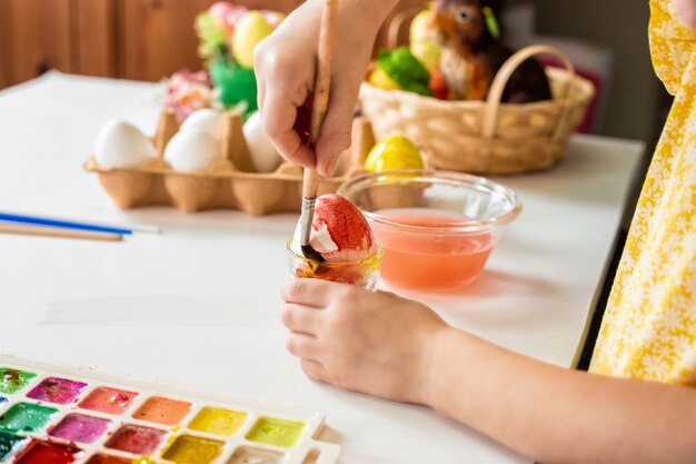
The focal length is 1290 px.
### Estimate how far the white egg @ x=121, y=146 lies from the woven basket @ x=487, y=121 in the physical scene. [m] No need to be exact. Tell me briefly.
Straight line: 0.31m.

### Estimate how far the surface at x=208, y=260 lies from the brown egg carton @ x=222, y=176 in the physical scene. [m] No need to be exact. Tell me briefly.
Straight line: 0.10m.

### Estimate how far the yellow egg @ x=394, y=156 lies from the small glass cup @ x=338, y=269 in the physical scene. [m] No need to be exact. Tell me briefly.
Straight line: 0.21m.

### Estimate how far the surface at x=8, y=318 lies from the glass bowl @ x=434, y=225 in the physical scene. [m] No need to be exact. Tell me briefly.
Straight line: 0.29m.

### Estimate how far the surface at x=522, y=369 lies from the surface at x=212, y=25 in the physical scene. [m] No need to be exact. Tell me briefly.
Straight line: 0.64m.

